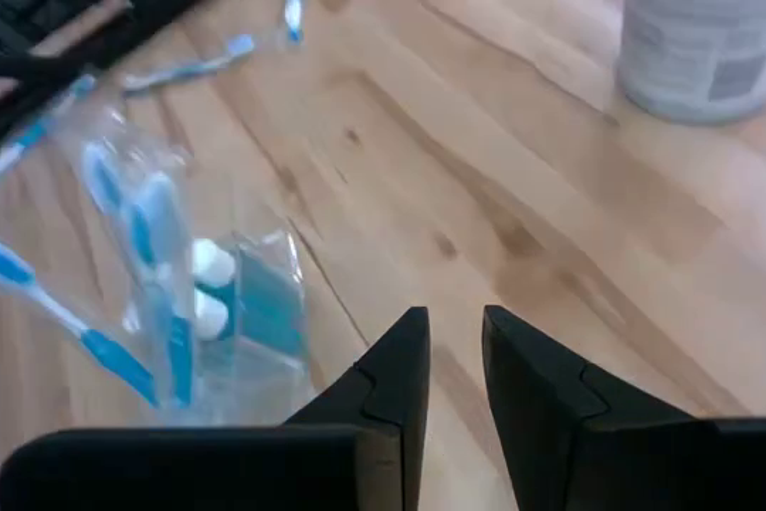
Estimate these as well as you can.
Which horizontal and vertical shift centers the end effector on the white cylinder?
(A) 15.1 cm to the left, then 6.7 cm down
(B) 15.1 cm to the left, then 6.7 cm up
(C) 15.1 cm to the right, then 6.7 cm down
(D) 15.1 cm to the right, then 6.7 cm up
Answer: (D) 15.1 cm to the right, then 6.7 cm up
How far in front of the end effector tip, along its axis, is the white cylinder?
(A) 18.4 cm
(B) 8.9 cm
Answer: (A) 18.4 cm
